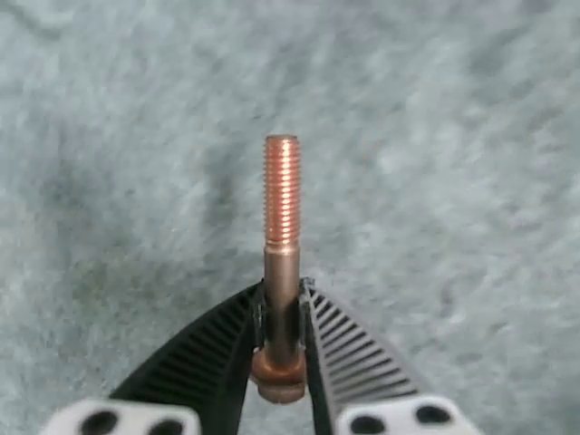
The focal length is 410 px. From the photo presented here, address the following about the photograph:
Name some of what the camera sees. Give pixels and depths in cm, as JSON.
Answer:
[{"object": "copper bolt", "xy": [282, 208], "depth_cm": 11.3}]

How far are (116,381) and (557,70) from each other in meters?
0.25

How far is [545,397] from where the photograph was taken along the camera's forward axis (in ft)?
0.53

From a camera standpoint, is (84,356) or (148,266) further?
(84,356)

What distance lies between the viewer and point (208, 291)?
189mm

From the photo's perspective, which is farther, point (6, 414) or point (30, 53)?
point (6, 414)

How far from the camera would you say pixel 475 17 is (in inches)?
4.89

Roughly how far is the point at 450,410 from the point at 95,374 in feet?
0.71

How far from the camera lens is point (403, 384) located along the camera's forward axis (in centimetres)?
8.3

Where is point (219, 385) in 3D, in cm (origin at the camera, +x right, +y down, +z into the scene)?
(-1.4, 3.5, 8.5)

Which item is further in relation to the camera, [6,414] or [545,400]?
[6,414]

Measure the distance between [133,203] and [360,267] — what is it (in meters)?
0.10

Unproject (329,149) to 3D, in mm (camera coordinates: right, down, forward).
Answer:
(15, -26, 150)

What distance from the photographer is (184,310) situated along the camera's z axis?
0.645 feet

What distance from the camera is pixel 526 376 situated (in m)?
0.16

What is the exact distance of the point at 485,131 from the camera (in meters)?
0.14

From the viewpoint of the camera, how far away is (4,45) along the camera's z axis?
0.17 meters

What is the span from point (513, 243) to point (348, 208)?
0.06 meters
